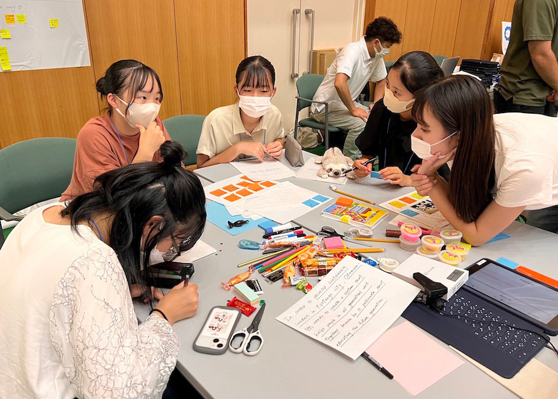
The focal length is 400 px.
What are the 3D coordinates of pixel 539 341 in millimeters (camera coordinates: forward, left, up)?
(939, -614, -336)

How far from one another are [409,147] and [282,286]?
1.26 m

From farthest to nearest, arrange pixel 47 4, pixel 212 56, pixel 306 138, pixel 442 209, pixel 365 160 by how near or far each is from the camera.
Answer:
pixel 306 138
pixel 212 56
pixel 47 4
pixel 365 160
pixel 442 209

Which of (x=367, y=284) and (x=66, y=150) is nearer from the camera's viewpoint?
(x=367, y=284)

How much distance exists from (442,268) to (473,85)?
0.62 metres

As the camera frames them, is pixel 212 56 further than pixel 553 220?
Yes

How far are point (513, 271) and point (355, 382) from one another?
0.67 meters

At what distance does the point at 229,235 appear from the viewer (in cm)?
141

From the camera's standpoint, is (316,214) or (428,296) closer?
(428,296)

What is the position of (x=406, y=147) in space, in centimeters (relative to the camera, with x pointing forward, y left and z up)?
(208, -66, 27)

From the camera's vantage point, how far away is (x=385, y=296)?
108cm

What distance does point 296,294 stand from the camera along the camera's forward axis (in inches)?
43.8

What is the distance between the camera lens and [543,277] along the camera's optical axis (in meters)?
1.19

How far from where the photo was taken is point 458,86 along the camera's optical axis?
1308 millimetres

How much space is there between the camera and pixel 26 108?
2621 mm

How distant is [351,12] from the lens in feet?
16.0

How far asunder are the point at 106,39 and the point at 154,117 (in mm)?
1537

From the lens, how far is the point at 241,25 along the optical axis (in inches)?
140

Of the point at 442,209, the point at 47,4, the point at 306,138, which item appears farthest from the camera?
the point at 306,138

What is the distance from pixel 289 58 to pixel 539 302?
396cm

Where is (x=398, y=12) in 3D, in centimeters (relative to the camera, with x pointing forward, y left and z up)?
(498, -150, 234)

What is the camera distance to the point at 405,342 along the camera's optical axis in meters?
0.94

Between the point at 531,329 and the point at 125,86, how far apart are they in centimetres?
161
